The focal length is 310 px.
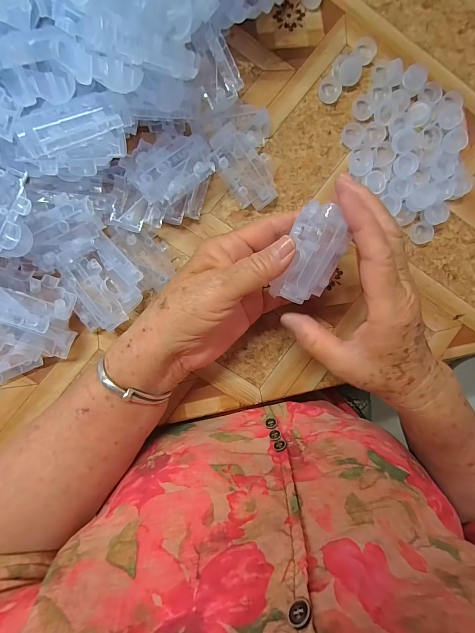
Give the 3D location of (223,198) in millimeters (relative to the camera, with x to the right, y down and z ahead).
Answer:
(-12, -106, 275)

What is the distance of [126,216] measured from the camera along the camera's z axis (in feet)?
0.783

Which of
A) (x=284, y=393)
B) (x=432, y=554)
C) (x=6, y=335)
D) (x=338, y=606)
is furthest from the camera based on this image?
(x=284, y=393)

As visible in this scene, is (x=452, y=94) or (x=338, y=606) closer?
(x=338, y=606)

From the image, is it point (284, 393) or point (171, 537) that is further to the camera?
point (284, 393)

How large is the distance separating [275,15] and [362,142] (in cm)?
13.9

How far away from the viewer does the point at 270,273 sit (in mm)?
194

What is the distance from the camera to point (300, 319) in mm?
230

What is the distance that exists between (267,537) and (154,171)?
10.21 inches

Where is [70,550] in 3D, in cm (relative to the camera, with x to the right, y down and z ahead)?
(-9.9, 14.0, 18.2)

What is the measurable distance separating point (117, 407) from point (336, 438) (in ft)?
0.594

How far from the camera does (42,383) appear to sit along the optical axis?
10.15 inches

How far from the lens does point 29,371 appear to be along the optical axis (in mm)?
253

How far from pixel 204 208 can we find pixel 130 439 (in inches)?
7.80

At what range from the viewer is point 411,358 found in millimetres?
213

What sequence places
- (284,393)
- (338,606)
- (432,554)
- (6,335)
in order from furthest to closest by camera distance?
1. (284,393)
2. (6,335)
3. (432,554)
4. (338,606)

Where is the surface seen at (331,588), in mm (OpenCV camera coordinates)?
(47, 136, 153)

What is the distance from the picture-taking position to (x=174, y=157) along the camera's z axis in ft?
0.770

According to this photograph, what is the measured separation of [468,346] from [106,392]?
1.093 feet

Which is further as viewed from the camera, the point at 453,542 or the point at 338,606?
the point at 453,542

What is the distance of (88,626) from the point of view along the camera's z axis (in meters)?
0.148

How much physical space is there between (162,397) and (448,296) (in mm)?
286

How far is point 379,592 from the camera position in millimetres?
156
